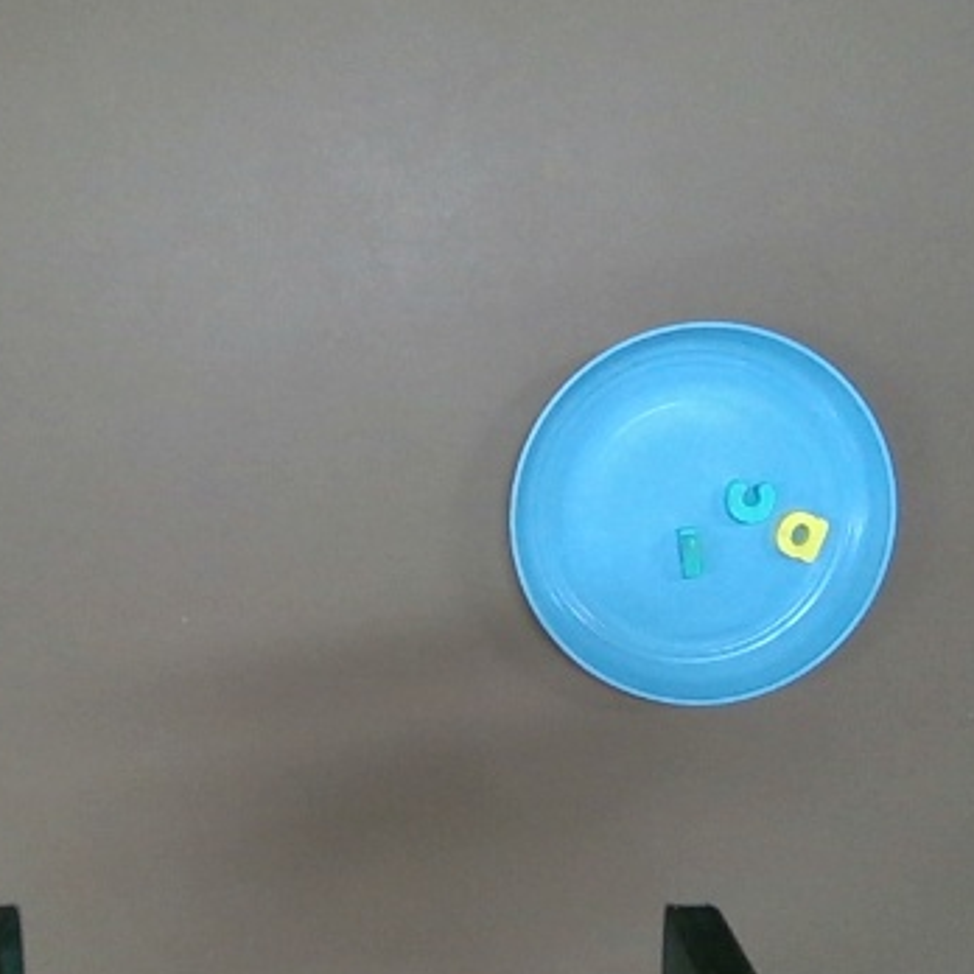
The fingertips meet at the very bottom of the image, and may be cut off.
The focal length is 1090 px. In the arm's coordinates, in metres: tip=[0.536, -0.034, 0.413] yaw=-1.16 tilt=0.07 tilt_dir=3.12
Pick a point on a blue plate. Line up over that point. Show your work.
Blue plate: pixel (706, 480)
Where the gripper would land: (419, 516)
Error right in the picture ~ 0.150 m
Error up in the picture ~ 0.017 m
Picture right, in the arm's axes = (cos(yaw), sin(yaw)) = (cos(-1.16), sin(-1.16)) = (0.399, -0.917)
Picture up, in the arm's axes = (-sin(yaw), cos(yaw)) = (0.917, 0.399)
Move = error right * picture right + error up * picture up = 0.150 * (0.399, -0.917) + 0.017 * (0.917, 0.399) = (0.075, -0.131) m
Target = tip + move = (0.536, -0.034) + (0.075, -0.131) = (0.611, -0.165) m
Distance to move = sqrt(0.075**2 + (-0.131)**2) = 0.151 m
Lined up already (within 0.02 m)? 0.151 >= 0.02, so no
